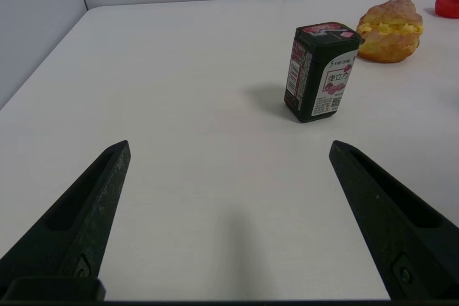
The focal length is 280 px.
object length the black box: 9 centimetres
the black box aperture needed: 5 centimetres
distance between the black box at pixel (321, 71) and the cream puff at pixel (390, 31): 17 centimetres
nearer item, the cream puff vs the black box: The black box
